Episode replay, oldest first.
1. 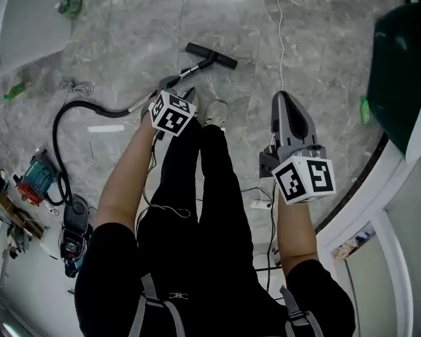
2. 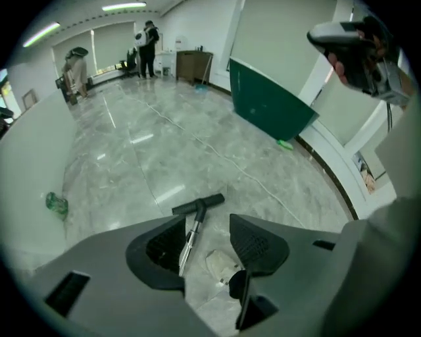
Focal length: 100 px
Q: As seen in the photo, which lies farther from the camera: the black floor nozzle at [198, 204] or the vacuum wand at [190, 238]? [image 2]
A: The black floor nozzle is farther.
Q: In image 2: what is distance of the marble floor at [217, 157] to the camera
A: That's 703mm.
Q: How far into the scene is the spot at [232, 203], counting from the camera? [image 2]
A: The depth is 529mm.
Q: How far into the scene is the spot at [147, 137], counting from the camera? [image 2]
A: It's about 696mm away.
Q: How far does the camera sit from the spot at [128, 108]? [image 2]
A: Close to 915mm.
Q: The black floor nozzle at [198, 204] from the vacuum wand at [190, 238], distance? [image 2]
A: The distance is about 151mm.
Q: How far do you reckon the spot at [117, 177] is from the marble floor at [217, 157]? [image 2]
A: Somewhere around 666mm.
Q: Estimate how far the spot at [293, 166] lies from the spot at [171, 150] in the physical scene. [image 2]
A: Best guess: 1149mm.
